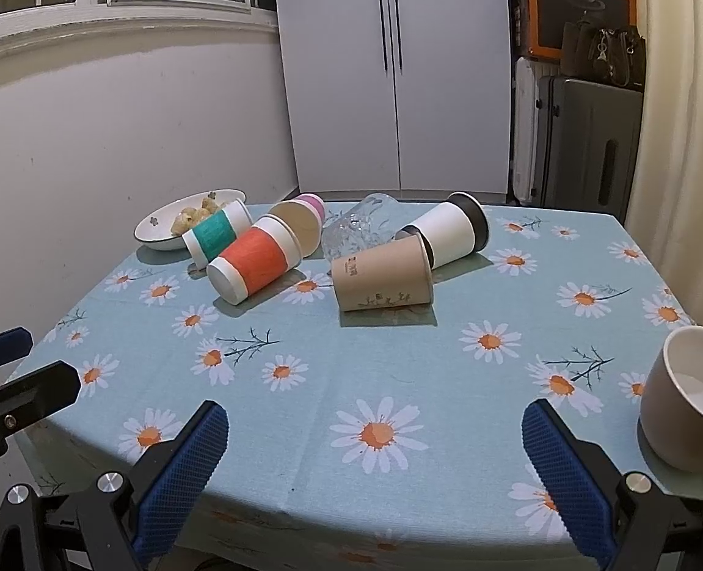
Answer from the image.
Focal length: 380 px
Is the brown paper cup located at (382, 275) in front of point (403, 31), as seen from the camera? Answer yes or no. yes
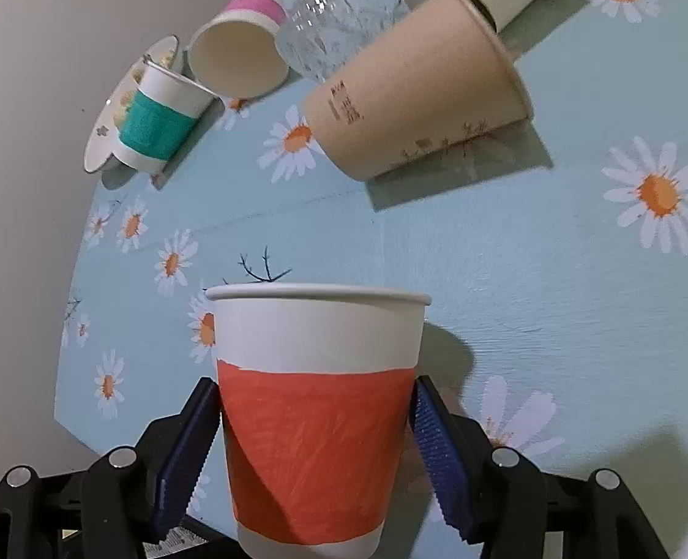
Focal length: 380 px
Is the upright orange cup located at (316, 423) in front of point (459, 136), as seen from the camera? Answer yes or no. yes
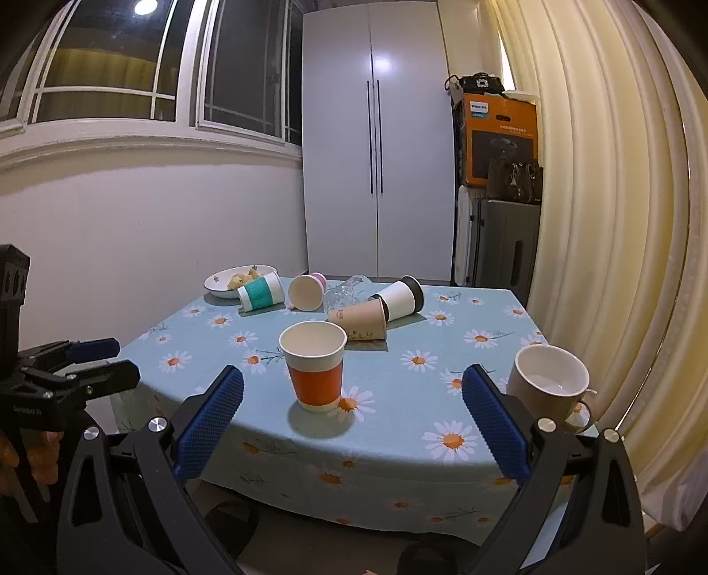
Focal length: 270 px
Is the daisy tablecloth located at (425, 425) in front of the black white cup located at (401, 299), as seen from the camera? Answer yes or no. yes
